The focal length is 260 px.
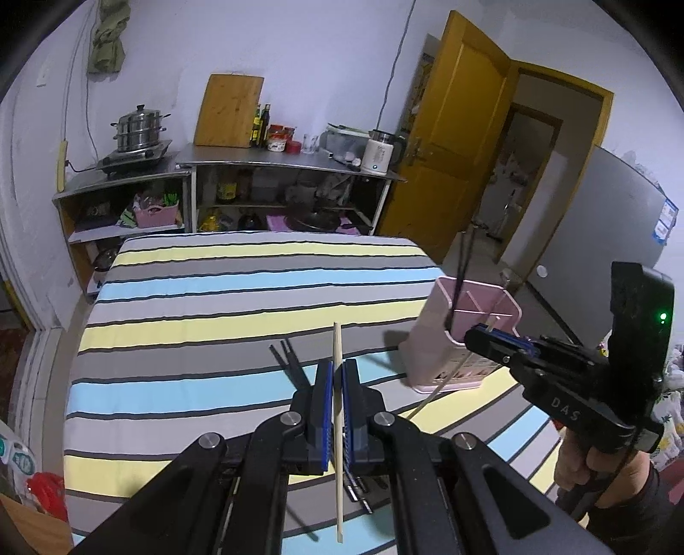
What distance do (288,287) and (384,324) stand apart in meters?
0.178

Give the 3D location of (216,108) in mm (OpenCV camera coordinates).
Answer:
(-659, -1029, 1031)

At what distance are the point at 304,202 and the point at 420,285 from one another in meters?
1.159

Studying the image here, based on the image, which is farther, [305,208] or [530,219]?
[530,219]

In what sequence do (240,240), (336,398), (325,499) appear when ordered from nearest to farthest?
(336,398)
(325,499)
(240,240)

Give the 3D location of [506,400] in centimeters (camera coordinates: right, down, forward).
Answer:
(29.5, 17.9, 36.8)

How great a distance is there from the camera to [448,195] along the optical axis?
1699 millimetres

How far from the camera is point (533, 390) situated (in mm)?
114

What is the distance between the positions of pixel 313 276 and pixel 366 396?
41.4 cm

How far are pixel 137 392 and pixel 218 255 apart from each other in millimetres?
315

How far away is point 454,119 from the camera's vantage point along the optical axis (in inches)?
49.24

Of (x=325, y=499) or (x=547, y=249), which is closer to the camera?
(x=325, y=499)

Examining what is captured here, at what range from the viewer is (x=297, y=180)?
150.4 cm

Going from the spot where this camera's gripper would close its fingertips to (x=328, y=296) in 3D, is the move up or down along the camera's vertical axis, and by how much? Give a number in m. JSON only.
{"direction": "up", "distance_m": 0.038}

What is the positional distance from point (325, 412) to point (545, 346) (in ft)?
0.629

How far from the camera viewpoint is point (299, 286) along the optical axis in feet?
1.528

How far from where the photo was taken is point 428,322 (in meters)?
0.341

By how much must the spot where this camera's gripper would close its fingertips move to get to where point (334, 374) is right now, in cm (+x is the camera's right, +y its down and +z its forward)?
(-0.2, 0.1, -1.1)

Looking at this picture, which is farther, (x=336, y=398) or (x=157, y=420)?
(x=157, y=420)

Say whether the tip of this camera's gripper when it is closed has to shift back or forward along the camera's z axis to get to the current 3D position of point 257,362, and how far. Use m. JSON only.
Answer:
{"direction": "forward", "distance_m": 0.200}

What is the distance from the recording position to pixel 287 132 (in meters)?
1.296

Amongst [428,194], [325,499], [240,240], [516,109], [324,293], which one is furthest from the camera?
[516,109]

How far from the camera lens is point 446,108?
118.4cm

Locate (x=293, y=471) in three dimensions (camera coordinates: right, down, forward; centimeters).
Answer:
(-1.4, 5.3, 6.7)

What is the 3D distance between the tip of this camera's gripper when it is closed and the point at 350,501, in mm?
204

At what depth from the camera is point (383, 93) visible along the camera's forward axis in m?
1.330

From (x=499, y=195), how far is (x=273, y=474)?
4.211 meters
